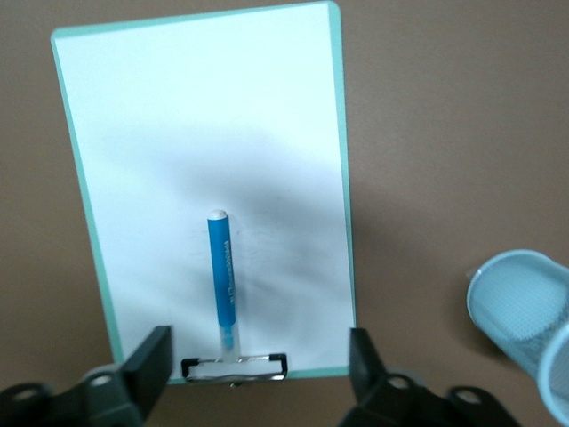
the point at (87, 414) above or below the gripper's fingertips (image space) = below
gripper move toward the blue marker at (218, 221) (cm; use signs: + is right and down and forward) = (-4.2, -4.1, +11.6)
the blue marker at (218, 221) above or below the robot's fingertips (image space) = above
